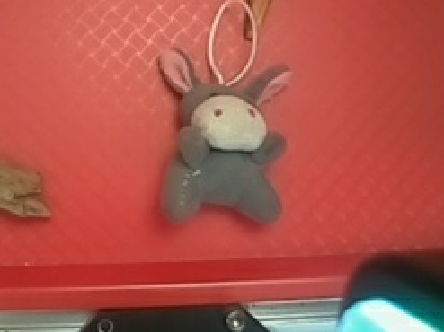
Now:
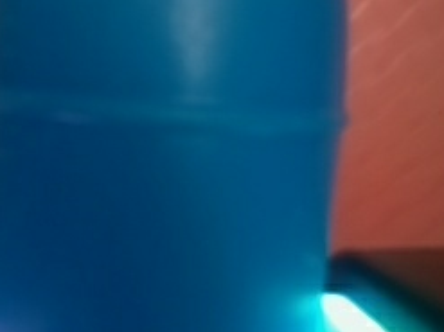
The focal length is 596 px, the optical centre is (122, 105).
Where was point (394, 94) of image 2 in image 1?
[46, 41]
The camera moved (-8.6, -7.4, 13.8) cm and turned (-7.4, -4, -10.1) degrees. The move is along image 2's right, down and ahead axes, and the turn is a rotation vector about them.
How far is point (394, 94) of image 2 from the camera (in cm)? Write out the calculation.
In image 1: (46, 41)
Lens distortion: small
With the camera's turn undone = (46, 41) rotated by (7.4, 4, 10.1) degrees = (106, -46)
Shift in x = 106 - 394 = -288 px
Pixels from centre = 106 - 122 = -16 px
Depth = (focal length · move right - pixels from centre · move ahead) / shift = (596 · (-8.6) - (-16) · 13.8) / (-288) = (-5125.6 - (-220.8)) / (-288) = -4904.8 / (-288) = 17.0 cm
